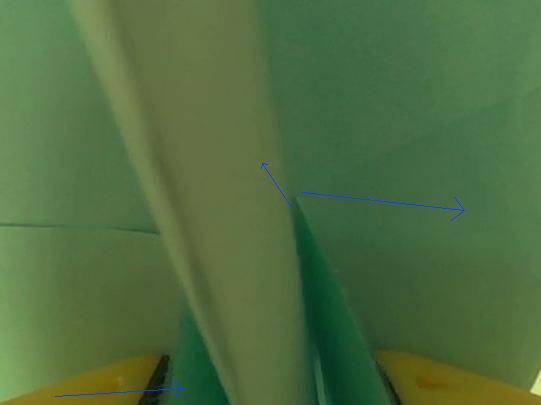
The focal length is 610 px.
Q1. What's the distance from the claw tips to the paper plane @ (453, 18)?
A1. about 6.1 cm

